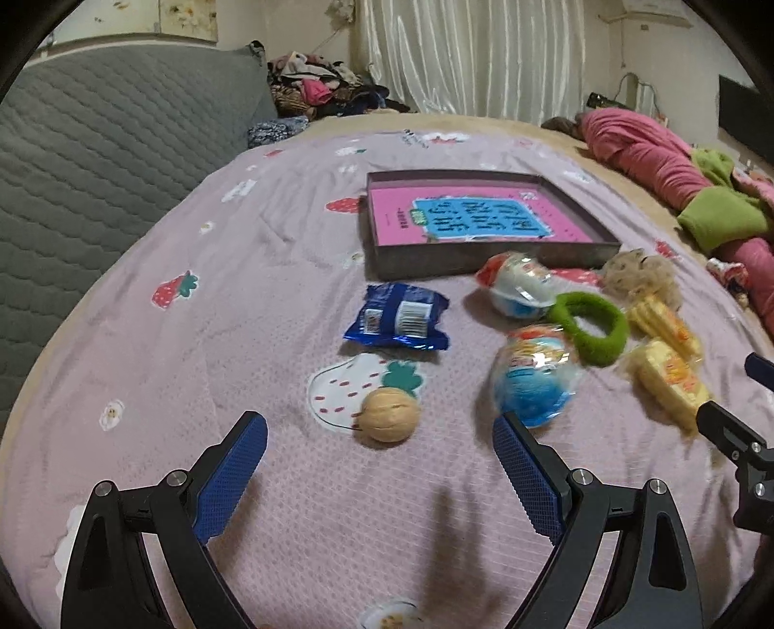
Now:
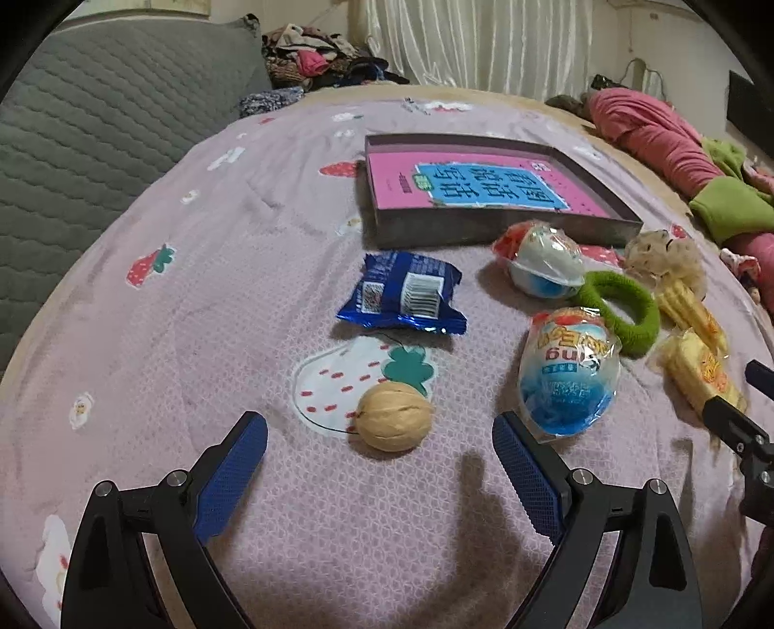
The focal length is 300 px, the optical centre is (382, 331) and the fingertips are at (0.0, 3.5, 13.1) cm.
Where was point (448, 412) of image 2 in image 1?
[434, 412]
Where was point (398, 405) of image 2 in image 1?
[390, 403]
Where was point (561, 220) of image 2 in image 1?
[538, 249]
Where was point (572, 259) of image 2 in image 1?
[541, 284]
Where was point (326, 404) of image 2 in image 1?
[336, 406]
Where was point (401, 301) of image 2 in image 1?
[396, 324]
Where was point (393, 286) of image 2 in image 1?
[390, 311]
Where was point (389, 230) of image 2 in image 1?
[387, 263]
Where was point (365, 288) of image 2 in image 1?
[367, 314]
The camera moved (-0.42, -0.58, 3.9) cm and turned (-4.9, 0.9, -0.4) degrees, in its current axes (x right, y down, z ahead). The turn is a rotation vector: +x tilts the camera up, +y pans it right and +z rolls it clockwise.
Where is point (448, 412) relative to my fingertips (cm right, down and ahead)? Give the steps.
Same point in image 1: (434, 412)
Lens distortion: small
Without the rotation = (434, 412) rotated by (4.9, -0.9, 0.4) degrees = (428, 385)
Disparity in y = 385 − 412 = -27 px
Pixels from centre = 385 − 331 = 54 px
Depth = (focal length × move down − pixels from centre × move ahead) / disparity = (300 × (-0.58) − 54 × 3.9) / (-27) = (-174 − 210.6) / (-27) = -384.6 / (-27) = 14.2 cm
Right of the camera ≈ 3.3 cm
Down from the camera ≈ 4.0 cm
Offset = (right, down, depth) − fingertips = (3.3, 4.0, 14.2) − (0.0, 3.5, 13.1) = (3.3, 0.5, 1.1) cm
Between the fingers? maybe
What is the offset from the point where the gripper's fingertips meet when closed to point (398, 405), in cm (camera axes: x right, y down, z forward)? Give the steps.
Same point in image 1: (390, 403)
Lens distortion: small
Without the rotation = (390, 403) rotated by (4.9, -0.9, 0.4) degrees = (385, 376)
Disparity in y = 376 − 405 = -29 px
Pixels from centre = 376 − 331 = 45 px
Depth = (focal length × move down − pixels from centre × move ahead) / disparity = (300 × (-0.58) − 45 × 3.9) / (-29) = (-174 − 175.5) / (-29) = -349.5 / (-29) = 12.1 cm
Right of the camera = (x − centre x) × depth / focal length = (398 − 382) × 12.1 / 300 = 0.6 cm
Down from the camera = (y − centre y) × depth / focal length = (405 − 331) × 12.1 / 300 = 3.0 cm
Offset = (right, down, depth) − fingertips = (0.6, 3.0, 12.1) − (0.0, 3.5, 13.1) = (0.6, -0.5, -1.0) cm
Between the fingers? yes
